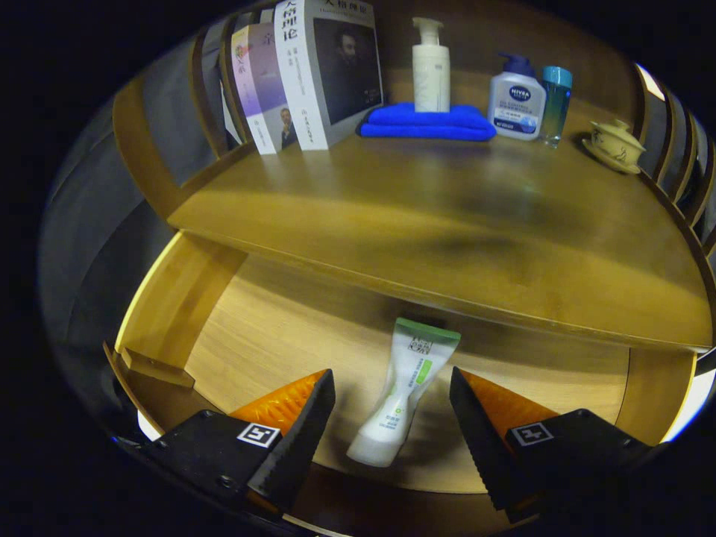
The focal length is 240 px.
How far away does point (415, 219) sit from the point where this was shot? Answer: about 125 millimeters
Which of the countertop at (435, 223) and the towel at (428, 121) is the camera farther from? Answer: the towel
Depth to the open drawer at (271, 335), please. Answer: about 215 millimeters
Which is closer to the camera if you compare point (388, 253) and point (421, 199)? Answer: point (388, 253)
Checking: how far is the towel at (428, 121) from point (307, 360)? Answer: about 275 millimeters
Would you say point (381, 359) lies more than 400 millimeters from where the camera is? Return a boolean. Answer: false
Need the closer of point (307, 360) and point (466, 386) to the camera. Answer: point (466, 386)
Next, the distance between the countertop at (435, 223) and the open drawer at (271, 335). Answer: about 185 millimeters
